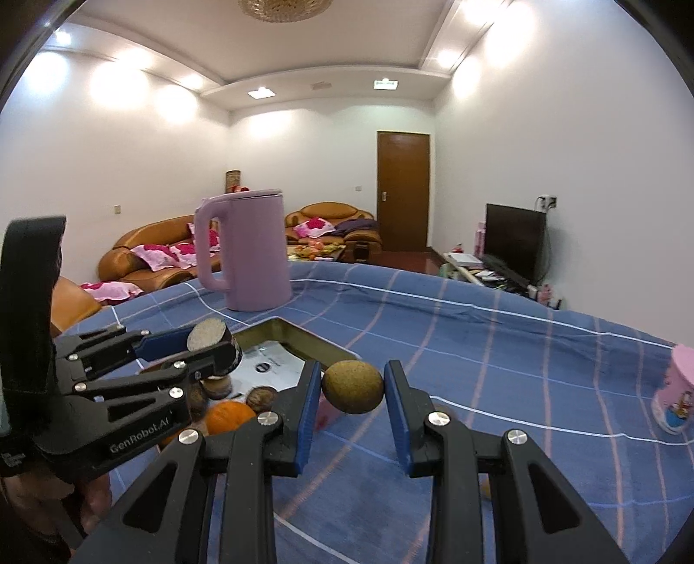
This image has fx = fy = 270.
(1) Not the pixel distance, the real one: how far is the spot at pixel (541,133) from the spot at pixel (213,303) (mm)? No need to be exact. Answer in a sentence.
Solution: That's roughly 1978 mm.
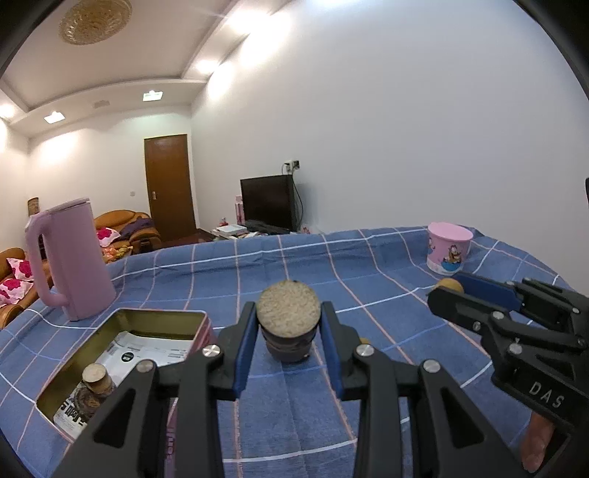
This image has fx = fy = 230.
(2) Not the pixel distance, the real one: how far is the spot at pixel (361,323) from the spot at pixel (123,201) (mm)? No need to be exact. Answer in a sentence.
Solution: That's roughly 4324 mm.
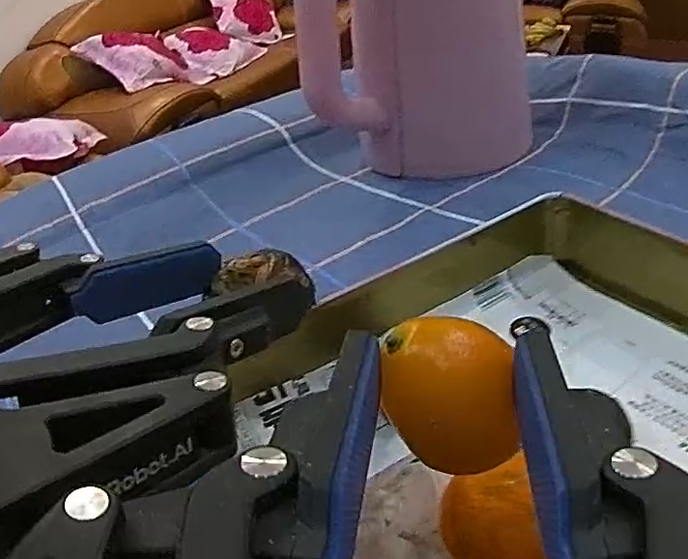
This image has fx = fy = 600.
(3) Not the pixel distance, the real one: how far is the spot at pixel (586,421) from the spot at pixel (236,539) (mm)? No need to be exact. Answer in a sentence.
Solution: That's roughly 56 mm.
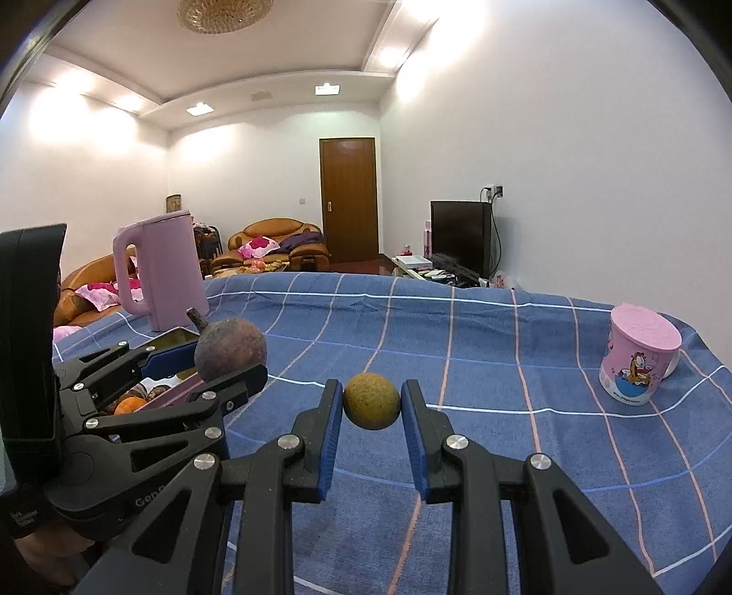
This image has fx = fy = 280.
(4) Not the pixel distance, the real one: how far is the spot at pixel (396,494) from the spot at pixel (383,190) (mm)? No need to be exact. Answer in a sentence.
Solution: That's roughly 4433 mm.
